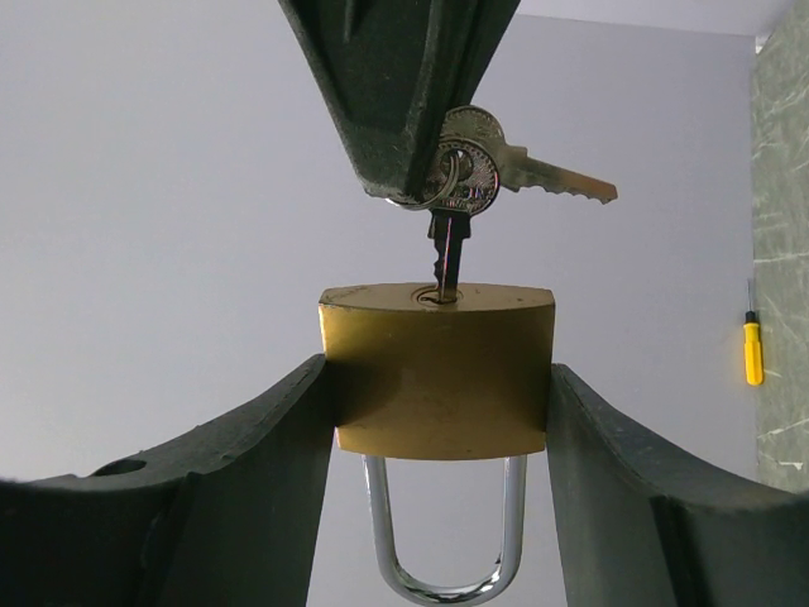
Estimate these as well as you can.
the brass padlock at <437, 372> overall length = 5.5 cm
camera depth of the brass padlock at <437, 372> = 12.8 cm
